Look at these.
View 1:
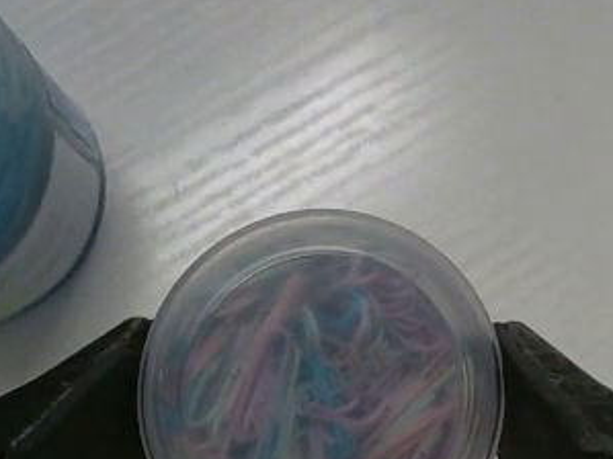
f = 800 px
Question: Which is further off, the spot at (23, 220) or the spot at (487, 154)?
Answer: the spot at (487, 154)

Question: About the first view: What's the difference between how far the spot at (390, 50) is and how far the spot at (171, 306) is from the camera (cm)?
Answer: 5.9 cm

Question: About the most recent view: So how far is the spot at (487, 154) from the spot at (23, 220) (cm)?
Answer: 10.5 cm

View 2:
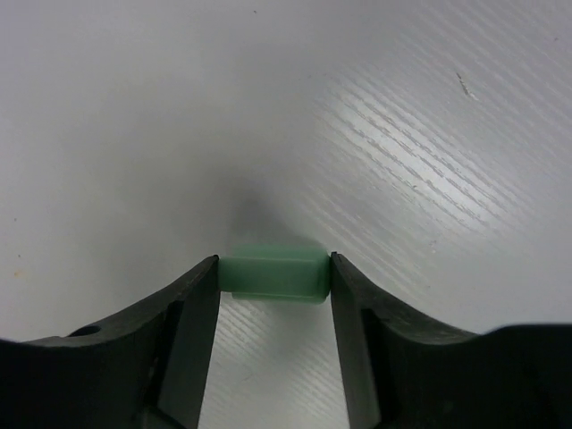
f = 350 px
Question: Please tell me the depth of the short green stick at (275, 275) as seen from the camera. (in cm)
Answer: 13.0 cm

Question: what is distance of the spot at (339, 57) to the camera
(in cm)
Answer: 14.8 cm

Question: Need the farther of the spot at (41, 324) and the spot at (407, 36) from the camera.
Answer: the spot at (41, 324)

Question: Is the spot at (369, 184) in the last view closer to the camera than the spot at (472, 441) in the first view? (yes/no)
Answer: no

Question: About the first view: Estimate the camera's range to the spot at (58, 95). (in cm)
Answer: 16.6 cm

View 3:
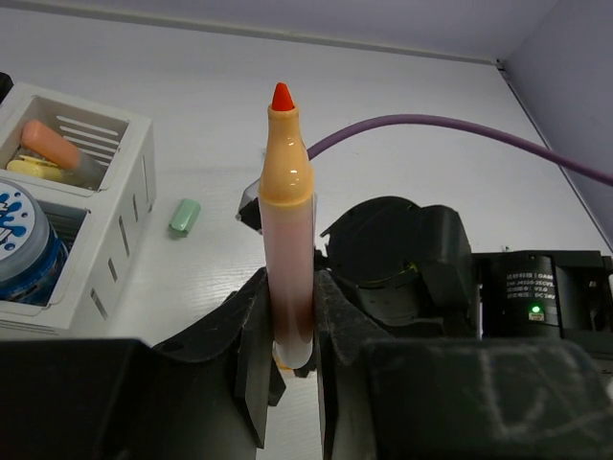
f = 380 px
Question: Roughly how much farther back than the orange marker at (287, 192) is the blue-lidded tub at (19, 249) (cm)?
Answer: 12.1 cm

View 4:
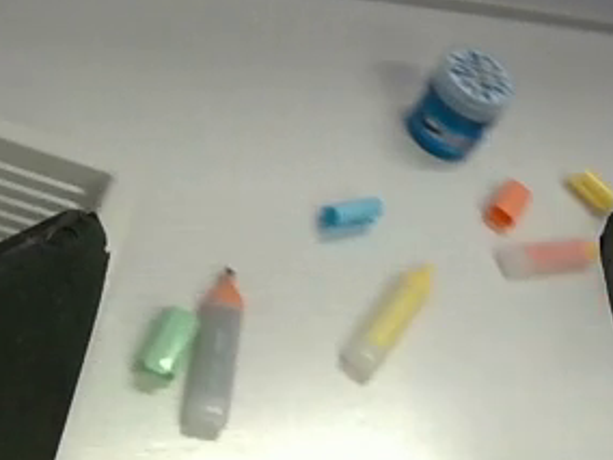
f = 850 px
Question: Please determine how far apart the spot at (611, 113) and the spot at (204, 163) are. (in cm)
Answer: 42.1 cm

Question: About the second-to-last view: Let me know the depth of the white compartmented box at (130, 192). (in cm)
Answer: 31.1 cm

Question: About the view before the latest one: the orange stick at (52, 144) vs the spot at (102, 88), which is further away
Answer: the spot at (102, 88)

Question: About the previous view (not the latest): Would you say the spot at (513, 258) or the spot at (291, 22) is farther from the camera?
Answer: the spot at (291, 22)

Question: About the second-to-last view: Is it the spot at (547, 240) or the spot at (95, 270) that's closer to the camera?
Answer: the spot at (95, 270)

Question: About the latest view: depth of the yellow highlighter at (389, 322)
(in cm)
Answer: 55.7 cm

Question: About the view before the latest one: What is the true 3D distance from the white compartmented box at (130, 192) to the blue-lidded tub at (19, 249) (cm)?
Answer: 10.7 cm

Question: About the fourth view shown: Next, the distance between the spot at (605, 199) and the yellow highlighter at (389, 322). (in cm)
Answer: 25.4 cm

